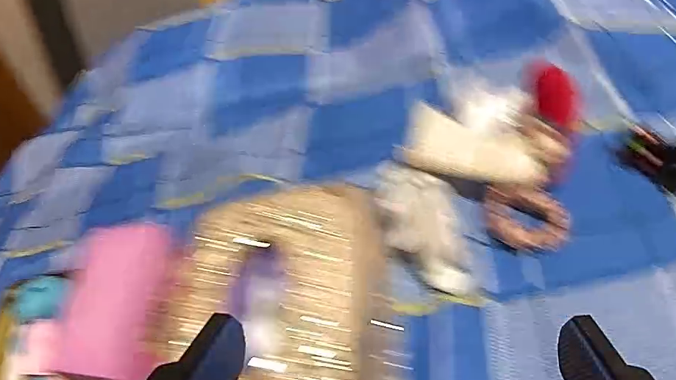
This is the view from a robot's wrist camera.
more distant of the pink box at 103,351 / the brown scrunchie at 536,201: The brown scrunchie.
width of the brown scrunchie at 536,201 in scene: 68 mm.
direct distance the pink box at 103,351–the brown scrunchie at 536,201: 321 mm.
